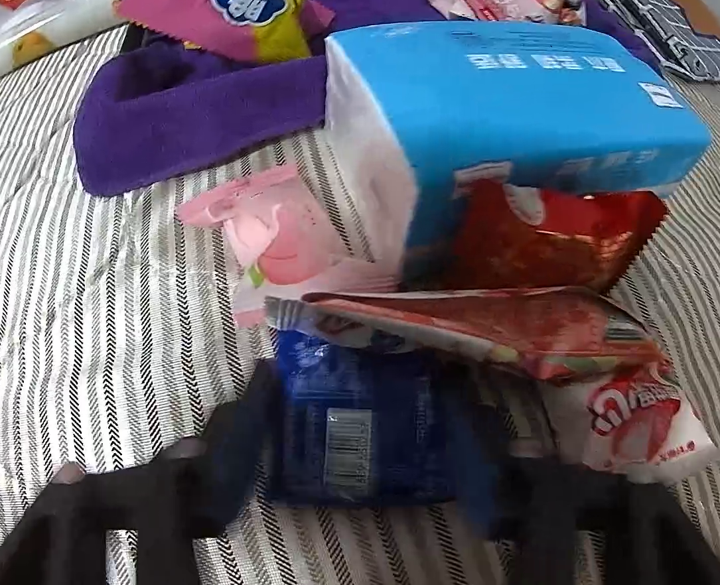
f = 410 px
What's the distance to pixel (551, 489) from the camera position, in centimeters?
Roughly 6.5 cm
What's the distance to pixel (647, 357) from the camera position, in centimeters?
Roughly 10.0 cm
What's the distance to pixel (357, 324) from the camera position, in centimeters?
Roughly 9.5 cm
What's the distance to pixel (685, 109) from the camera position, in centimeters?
Roughly 12.4 cm
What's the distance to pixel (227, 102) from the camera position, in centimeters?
Roughly 14.8 cm
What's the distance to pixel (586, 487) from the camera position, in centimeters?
Roughly 6.8 cm
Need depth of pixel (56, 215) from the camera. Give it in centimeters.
Roughly 15.7 cm
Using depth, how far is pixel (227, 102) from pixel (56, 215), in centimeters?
Roughly 10.4 cm
